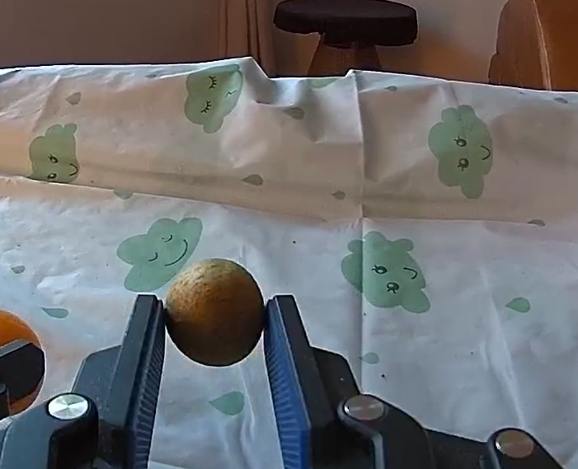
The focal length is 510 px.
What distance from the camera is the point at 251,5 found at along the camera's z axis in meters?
2.158

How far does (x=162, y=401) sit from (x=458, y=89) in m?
0.285

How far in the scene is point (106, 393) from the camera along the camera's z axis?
0.277 feet

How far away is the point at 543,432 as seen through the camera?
181 mm

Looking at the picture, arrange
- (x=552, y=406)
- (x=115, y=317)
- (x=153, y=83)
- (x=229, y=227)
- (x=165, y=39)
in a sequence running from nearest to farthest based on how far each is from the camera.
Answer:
(x=552, y=406), (x=115, y=317), (x=229, y=227), (x=153, y=83), (x=165, y=39)

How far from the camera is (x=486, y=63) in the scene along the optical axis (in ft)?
7.105

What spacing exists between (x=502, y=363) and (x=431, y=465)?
0.164 metres

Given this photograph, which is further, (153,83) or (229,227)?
(153,83)

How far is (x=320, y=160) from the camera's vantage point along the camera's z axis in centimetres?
31.9

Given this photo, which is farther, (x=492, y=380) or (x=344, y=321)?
(x=344, y=321)

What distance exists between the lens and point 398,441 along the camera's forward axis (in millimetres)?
75

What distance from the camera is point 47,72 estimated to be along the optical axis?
369 millimetres

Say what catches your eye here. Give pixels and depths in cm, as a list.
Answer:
- yellow-brown round fruit (214, 310): 11.6 cm

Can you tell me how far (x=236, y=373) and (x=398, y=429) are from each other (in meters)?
0.137

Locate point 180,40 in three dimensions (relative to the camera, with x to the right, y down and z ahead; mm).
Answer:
(-453, -827, 2016)

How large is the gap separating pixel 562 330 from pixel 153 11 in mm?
1955

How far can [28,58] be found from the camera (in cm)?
134.3

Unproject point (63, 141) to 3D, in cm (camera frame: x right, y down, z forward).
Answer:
(-16.3, -6.6, 33.6)
